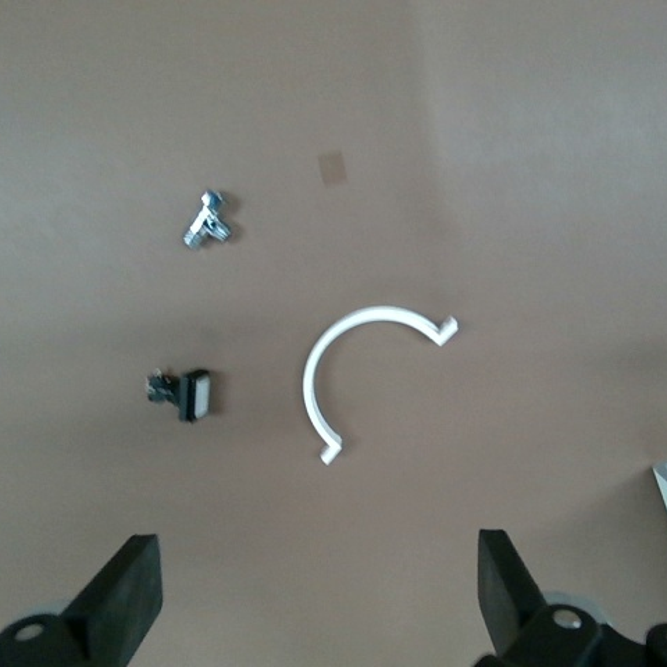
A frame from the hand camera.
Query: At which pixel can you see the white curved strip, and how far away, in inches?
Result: (310, 378), 21.7 inches
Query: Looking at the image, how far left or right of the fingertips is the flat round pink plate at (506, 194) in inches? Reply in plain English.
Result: I can't find the flat round pink plate in this picture.
